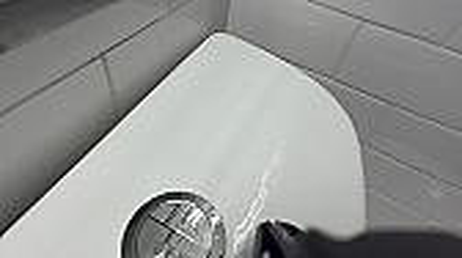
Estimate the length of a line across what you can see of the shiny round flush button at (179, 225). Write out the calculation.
Actual size ≈ 5.9 cm
Edges: (130, 225), (224, 225)
Apparent size = 224 - 130 = 94 px
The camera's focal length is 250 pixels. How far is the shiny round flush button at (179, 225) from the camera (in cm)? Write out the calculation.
Distance = focal length * actual size / apparent size = 250 * 5.9 / 94 = 15.7 cm
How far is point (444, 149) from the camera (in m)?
0.311
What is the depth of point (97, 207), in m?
0.162
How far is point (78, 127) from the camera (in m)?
0.192
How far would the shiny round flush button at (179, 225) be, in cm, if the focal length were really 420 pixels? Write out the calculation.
Distance = focal length * actual size / apparent size = 420 * 5.9 / 94 = 26.4 cm
